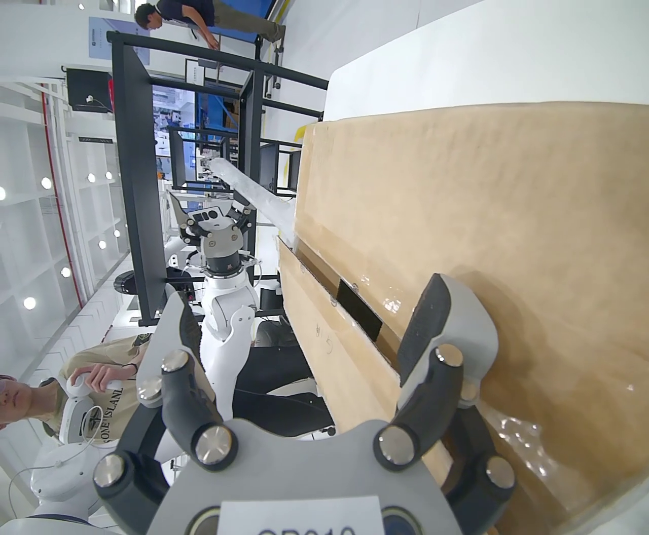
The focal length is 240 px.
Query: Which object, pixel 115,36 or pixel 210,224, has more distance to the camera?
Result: pixel 115,36
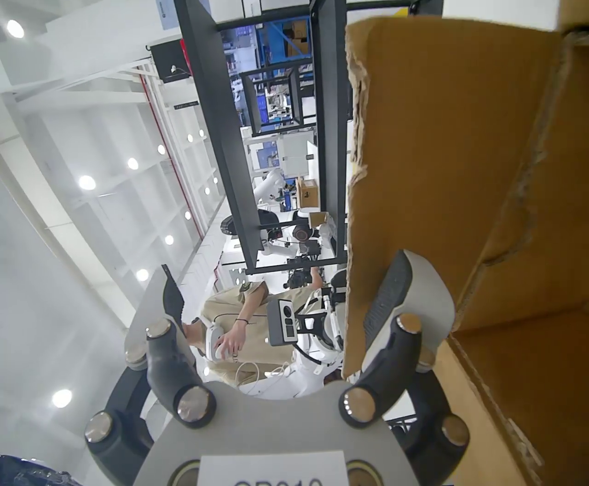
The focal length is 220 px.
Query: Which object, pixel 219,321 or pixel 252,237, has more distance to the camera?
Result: pixel 219,321
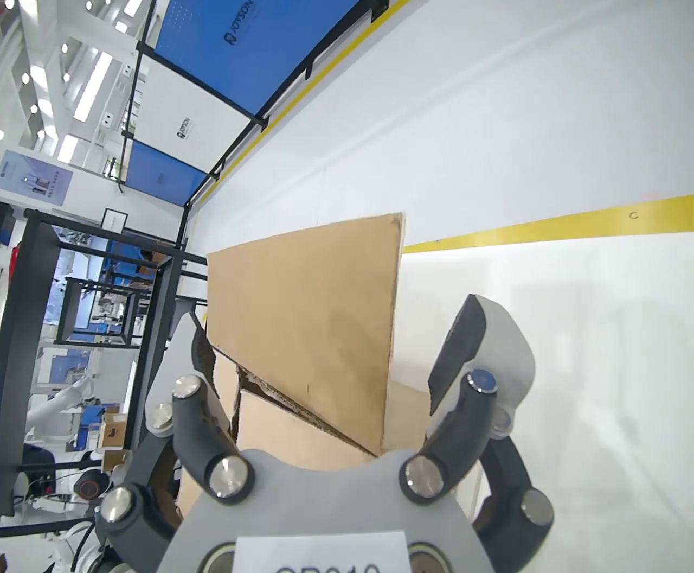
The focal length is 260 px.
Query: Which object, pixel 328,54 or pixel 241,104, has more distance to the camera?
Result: pixel 241,104
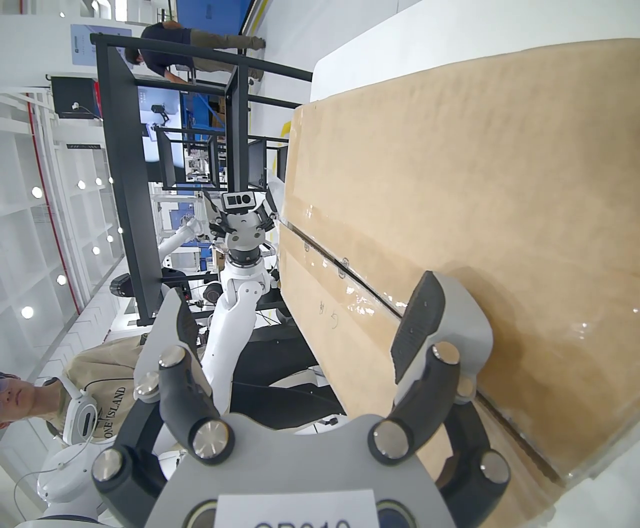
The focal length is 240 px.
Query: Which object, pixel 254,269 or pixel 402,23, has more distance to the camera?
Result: pixel 254,269
